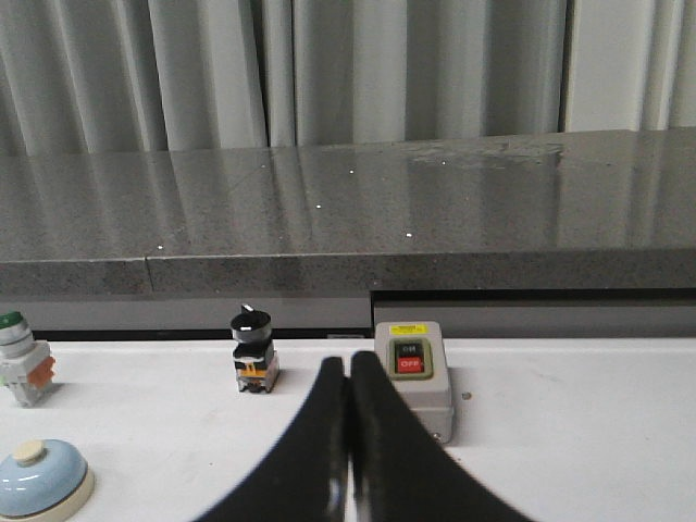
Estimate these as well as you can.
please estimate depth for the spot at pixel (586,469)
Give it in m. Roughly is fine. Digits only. 0.37
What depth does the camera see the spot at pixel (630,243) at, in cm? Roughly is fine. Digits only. 50
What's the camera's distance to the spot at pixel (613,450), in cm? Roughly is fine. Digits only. 39
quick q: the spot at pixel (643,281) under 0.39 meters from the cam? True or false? false
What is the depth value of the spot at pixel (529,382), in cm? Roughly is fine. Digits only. 46
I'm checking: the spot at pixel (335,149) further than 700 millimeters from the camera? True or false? true
